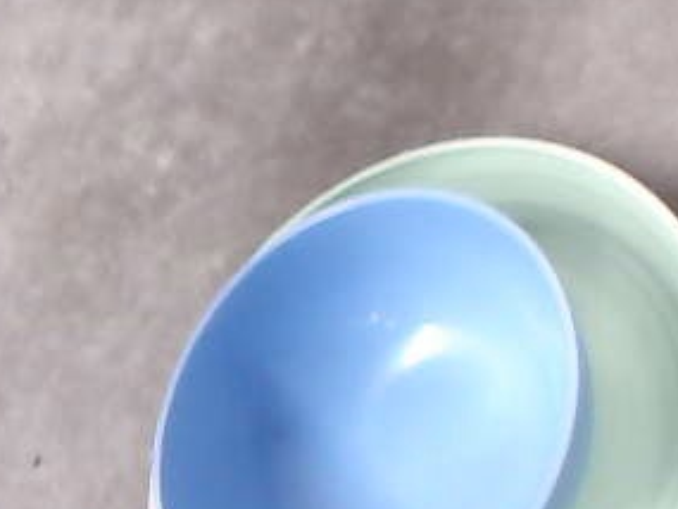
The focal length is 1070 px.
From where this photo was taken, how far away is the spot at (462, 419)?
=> About 34.4 cm.
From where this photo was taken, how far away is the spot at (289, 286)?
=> About 35.3 cm.
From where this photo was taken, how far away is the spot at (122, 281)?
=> About 46.3 cm.
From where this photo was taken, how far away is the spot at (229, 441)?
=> About 34.8 cm.
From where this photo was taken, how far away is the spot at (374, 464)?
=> About 35.1 cm.
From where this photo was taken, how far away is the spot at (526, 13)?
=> About 41.2 cm.
